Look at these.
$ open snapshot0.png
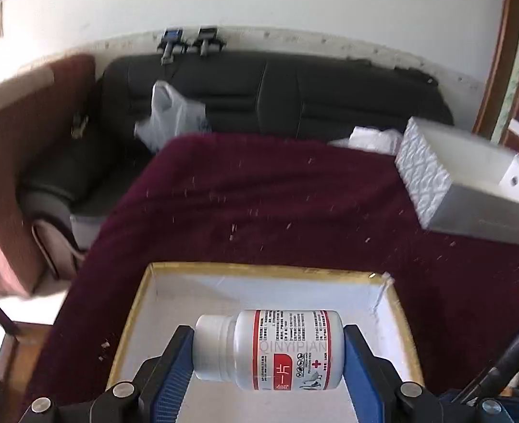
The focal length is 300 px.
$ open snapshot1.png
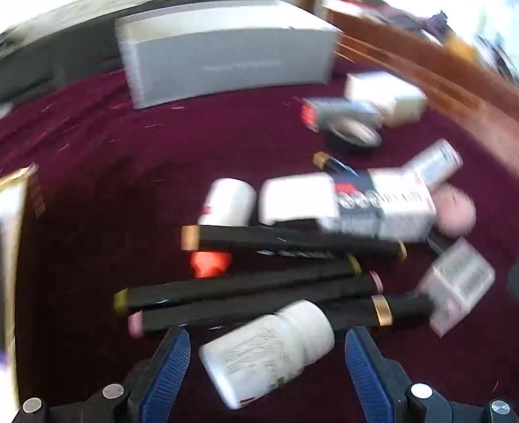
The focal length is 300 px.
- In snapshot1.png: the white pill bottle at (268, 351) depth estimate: 11.2 cm.
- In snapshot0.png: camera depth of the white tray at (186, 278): 25.5 cm.
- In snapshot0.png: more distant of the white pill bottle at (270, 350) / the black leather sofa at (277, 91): The black leather sofa.
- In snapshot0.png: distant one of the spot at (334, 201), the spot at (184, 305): The spot at (334, 201).
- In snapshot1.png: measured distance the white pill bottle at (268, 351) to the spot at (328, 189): 11.0 cm.
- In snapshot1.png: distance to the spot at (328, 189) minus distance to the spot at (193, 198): -4.1 cm.
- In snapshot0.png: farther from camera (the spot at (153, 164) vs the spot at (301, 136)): The spot at (301, 136).
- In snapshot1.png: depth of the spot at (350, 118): 31.6 cm.
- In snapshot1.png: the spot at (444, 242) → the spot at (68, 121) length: 45.0 cm.
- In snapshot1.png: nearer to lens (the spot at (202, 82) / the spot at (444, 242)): The spot at (444, 242).
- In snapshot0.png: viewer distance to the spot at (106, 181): 108.2 cm.
